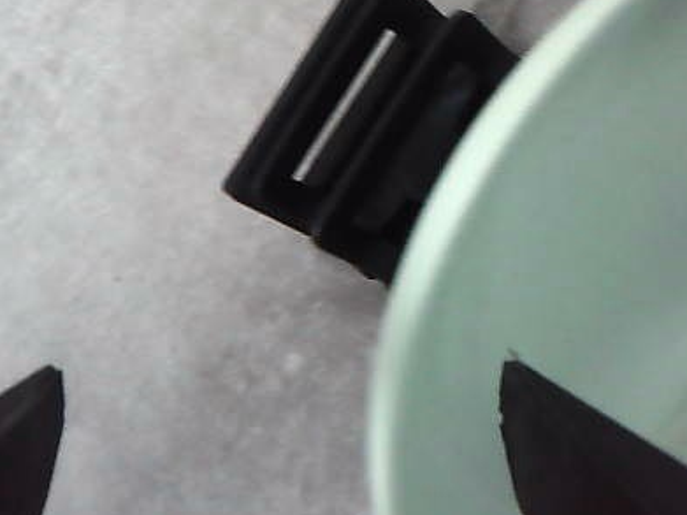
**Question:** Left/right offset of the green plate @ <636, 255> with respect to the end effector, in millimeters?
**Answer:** right 77 mm

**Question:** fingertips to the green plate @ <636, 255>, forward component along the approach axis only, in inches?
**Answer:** 2.1 in

